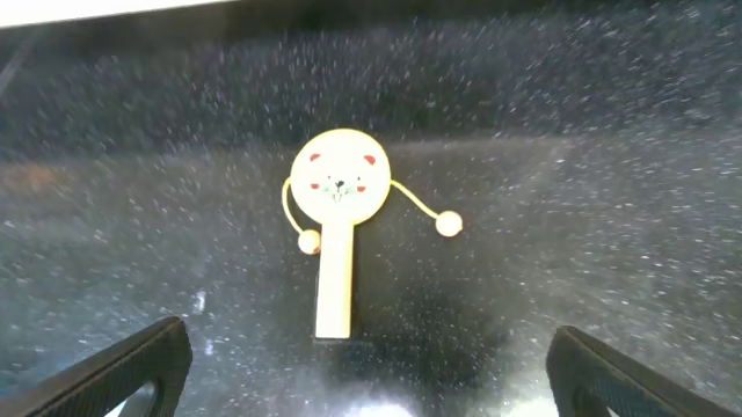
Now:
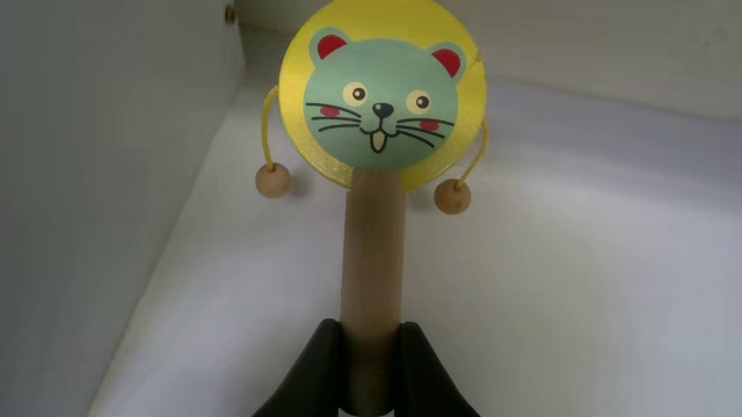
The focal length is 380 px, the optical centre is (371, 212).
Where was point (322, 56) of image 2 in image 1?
moved
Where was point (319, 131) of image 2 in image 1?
moved
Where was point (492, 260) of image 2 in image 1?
out of view
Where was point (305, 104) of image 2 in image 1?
moved
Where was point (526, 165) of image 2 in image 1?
out of view
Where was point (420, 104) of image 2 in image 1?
moved
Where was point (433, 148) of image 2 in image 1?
moved
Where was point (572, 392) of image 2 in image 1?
out of view
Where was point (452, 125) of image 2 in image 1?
moved
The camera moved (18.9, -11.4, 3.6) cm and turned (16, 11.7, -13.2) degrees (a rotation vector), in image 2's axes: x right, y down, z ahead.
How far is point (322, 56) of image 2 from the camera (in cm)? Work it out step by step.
In image 1: it moved, so can't triangulate
Depth ≈ 9.3 cm
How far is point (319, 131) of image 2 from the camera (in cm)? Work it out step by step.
In image 1: it moved, so can't triangulate
Depth ≈ 9.3 cm
